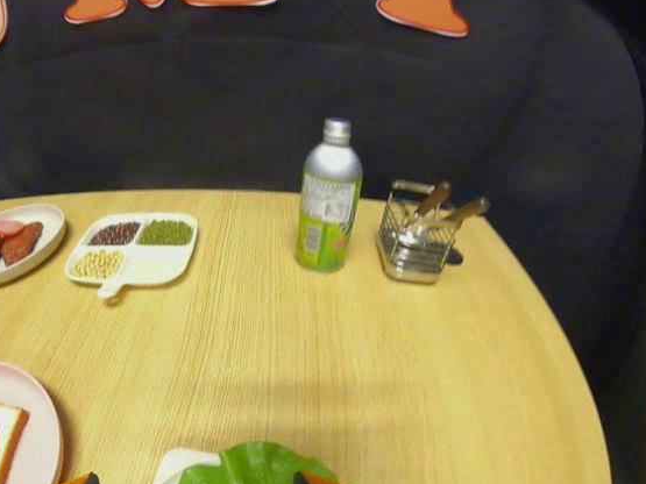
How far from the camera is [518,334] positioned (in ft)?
1.36

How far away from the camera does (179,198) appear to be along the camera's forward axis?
605mm

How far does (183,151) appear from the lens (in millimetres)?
665

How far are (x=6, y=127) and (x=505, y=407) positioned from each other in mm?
1034

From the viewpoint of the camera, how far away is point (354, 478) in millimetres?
234

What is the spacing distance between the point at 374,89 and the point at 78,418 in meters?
0.67

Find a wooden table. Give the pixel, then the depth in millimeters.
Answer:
(378,358), 348 millimeters

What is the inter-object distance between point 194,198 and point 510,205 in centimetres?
61.1

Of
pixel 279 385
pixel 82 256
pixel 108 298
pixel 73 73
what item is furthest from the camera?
pixel 73 73

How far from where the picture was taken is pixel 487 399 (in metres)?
0.32

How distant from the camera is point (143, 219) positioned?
50.7 centimetres

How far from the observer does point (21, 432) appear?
193 millimetres

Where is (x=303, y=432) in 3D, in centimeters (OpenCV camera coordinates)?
(-0.8, 16.8, 26.5)

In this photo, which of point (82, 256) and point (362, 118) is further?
point (362, 118)

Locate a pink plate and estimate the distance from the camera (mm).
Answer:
[40, 464], 173 mm

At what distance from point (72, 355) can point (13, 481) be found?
157 mm

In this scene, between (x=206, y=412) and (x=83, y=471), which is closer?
(x=83, y=471)

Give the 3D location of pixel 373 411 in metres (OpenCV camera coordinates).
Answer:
(0.051, 0.158, 0.295)

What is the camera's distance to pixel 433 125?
64.1 centimetres
